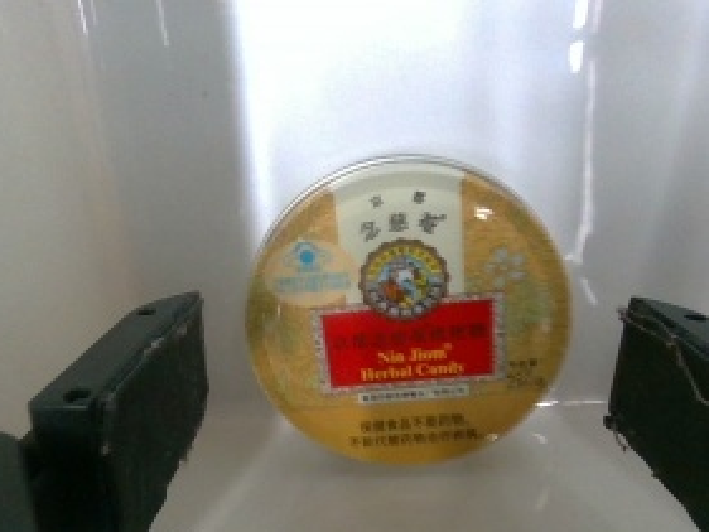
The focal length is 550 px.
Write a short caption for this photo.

A round tin of Nin Jiom Herbal Candy stands between two black gripper fingers.

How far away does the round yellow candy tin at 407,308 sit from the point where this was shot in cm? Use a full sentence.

The camera is separated from the round yellow candy tin at 407,308 by 11.7 centimetres.

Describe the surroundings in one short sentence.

The scene is inside a glossy white enclosure with smooth, reflective walls.

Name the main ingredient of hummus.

Chickpeas

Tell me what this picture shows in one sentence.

A round, gold-colored Nin Jiom Herbal Candy tin with a red label stands upright against a shiny white background, with a black gripper finger on either side.

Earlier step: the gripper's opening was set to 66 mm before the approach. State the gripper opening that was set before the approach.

66 mm

